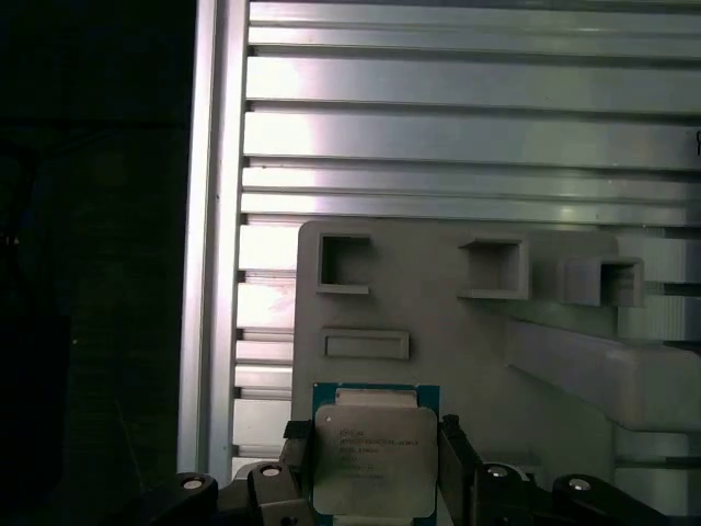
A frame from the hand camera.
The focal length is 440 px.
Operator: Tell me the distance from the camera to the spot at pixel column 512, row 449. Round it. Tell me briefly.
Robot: Roughly 11 inches.
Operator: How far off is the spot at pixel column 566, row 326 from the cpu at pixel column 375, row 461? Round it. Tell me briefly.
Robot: Estimated: 8 inches.
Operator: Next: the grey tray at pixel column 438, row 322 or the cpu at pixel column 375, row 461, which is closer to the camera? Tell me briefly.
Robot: the cpu
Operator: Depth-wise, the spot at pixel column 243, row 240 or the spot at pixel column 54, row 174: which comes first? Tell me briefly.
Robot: Going with the spot at pixel column 243, row 240.
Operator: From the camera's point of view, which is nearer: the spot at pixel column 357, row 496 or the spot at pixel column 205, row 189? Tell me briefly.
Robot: The spot at pixel column 357, row 496, it seems.
